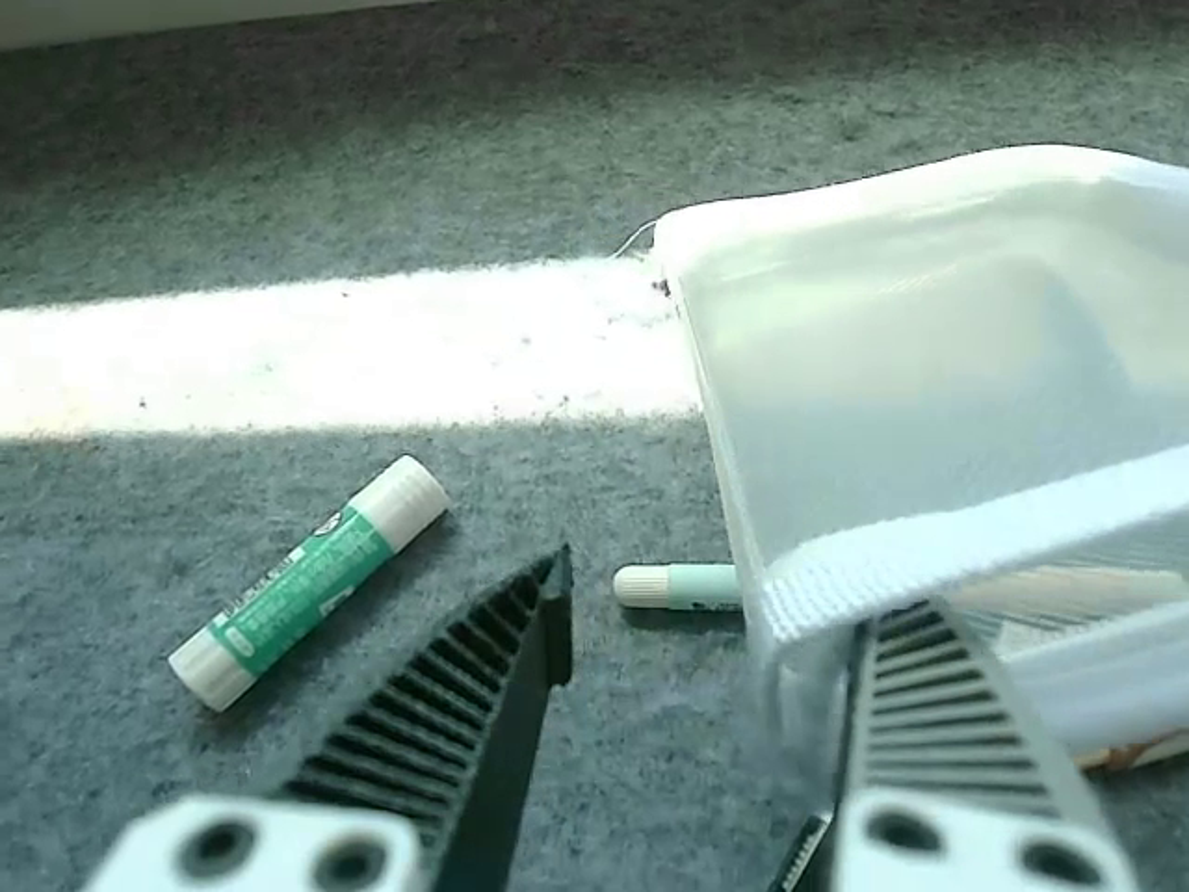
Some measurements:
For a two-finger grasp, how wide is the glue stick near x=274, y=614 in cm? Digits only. 1.8
